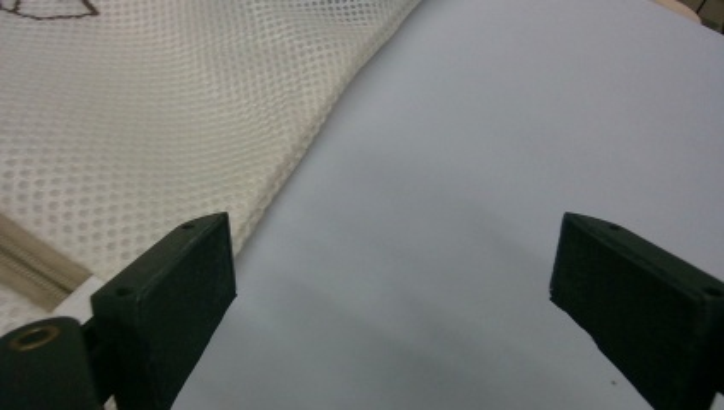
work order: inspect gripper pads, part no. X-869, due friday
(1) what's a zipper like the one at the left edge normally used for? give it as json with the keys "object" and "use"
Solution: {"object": "zipper", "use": "opening and closing something made of fabric"}
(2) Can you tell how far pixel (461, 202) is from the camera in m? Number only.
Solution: 0.15
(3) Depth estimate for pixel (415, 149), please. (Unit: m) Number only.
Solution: 0.16
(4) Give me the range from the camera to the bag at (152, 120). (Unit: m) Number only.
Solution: 0.14
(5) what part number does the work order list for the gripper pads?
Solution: part no. X-869
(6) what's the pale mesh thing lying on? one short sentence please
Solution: it's lying on a smooth white surface.
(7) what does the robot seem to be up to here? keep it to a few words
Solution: possibly handling the mesh fabric item
